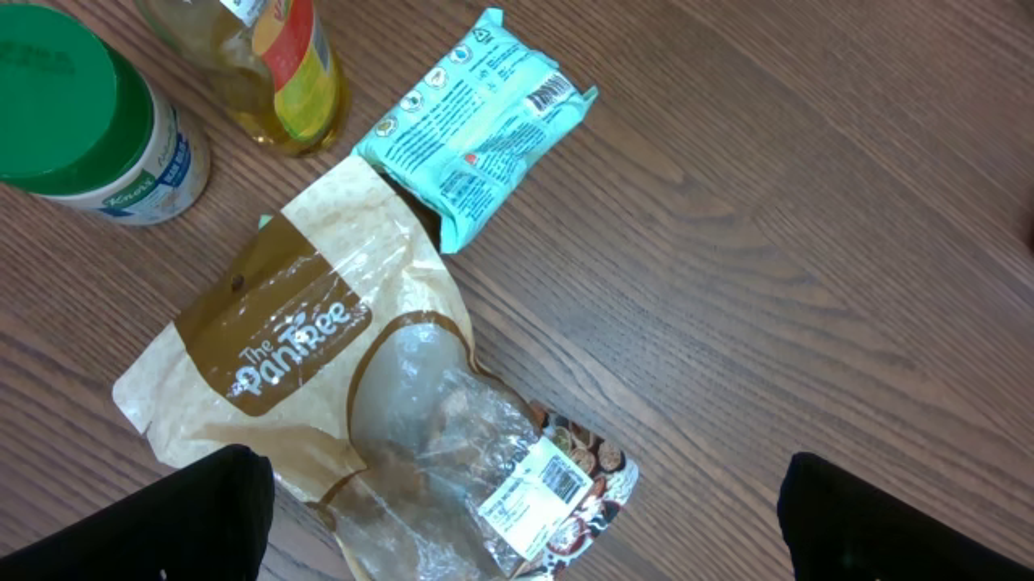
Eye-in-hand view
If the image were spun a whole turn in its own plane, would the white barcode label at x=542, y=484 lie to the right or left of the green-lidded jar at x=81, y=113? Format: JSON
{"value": "right"}
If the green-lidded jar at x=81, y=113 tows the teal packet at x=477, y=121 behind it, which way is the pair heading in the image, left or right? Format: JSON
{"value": "left"}
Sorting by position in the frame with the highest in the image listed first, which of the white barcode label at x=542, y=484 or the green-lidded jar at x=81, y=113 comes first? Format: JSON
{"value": "the green-lidded jar"}
